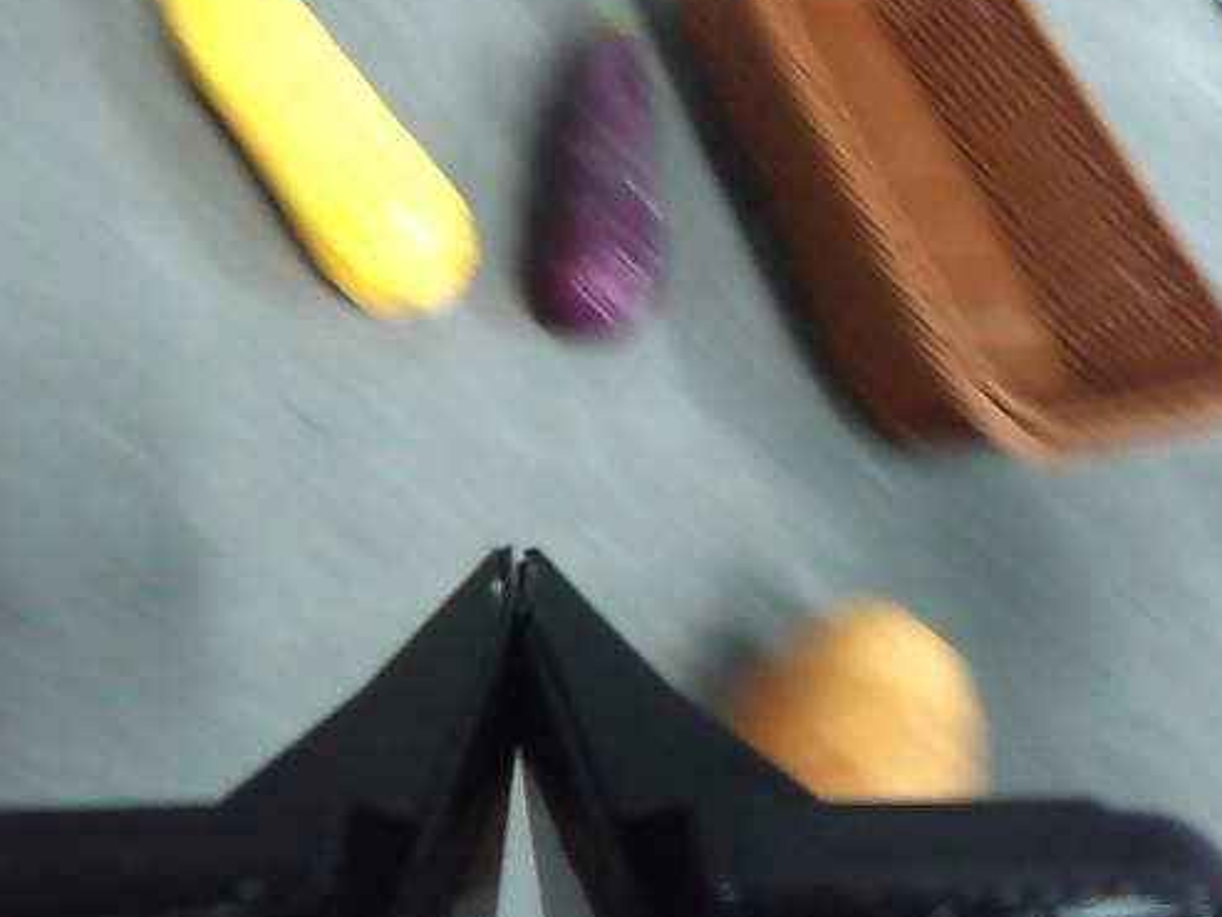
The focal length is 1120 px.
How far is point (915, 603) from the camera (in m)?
0.384
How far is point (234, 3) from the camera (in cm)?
33.1
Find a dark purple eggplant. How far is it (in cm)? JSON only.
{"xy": [598, 249], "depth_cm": 34.8}
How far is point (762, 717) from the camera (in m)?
0.297
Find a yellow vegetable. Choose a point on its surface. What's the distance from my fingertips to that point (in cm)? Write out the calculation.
Where the fingertips would meet: pixel (513, 588), depth ≈ 13.3 cm
Yellow vegetable: pixel (378, 216), depth ≈ 30.7 cm
Forward = object depth − fingertip depth = 30.7 − 13.3 = 17.4 cm
Right of the fingertips ≈ -3.7 cm
Down from the fingertips ≈ -6.6 cm
Total distance = √(forward² + right² + down²) = √(17.4² + (-3.7)² + (-6.6)²) = 19.0 cm
